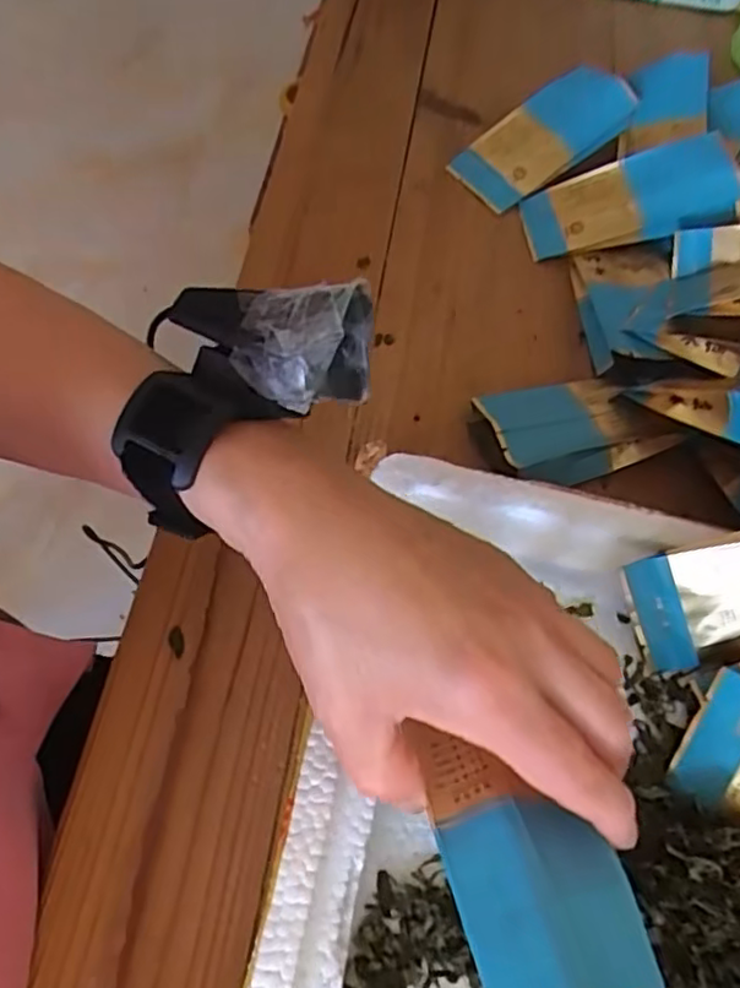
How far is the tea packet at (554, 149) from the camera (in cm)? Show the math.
Edges: (469, 190), (625, 79)
Actual size ≈ 13.3 cm
Size in pixels = √((625 − 469)² + (190 − 79)²) = 191 px
Focal length ≈ 740 px
Distance = focal length × actual size / size in pixels = 740 × 13.3 / 191 = 51.5 cm
